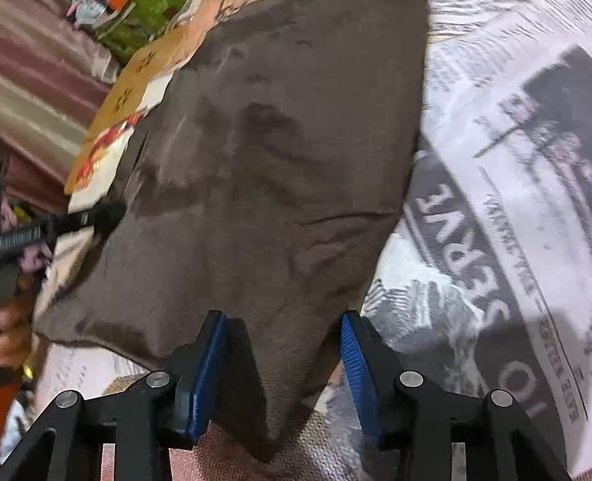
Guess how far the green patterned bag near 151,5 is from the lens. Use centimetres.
Depth: 100.2 cm.
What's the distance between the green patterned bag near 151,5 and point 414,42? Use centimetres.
roughly 147.5 cm
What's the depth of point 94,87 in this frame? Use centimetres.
It's about 127.7 cm away.
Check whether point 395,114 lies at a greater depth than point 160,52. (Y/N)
N
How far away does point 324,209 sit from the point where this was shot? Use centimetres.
I'd say 13.1 cm.
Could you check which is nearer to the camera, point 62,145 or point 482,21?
Point 482,21 is the nearer one.
